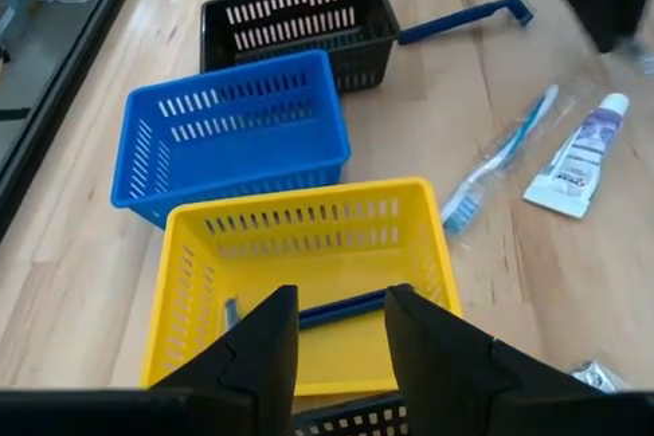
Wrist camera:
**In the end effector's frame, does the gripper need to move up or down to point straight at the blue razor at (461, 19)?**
Up.

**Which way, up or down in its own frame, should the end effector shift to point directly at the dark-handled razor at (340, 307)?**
Down.

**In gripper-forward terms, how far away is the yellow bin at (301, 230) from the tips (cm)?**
15.7 cm.

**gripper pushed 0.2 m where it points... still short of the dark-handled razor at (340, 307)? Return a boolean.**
False

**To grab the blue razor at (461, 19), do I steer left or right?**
Right.

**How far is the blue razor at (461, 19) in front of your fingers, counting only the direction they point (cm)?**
33.5 cm.

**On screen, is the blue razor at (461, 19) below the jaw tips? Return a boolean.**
False.

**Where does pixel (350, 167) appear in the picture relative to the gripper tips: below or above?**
Above.

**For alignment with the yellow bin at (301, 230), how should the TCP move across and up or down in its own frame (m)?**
Left: 0.013 m and down: 0.034 m.

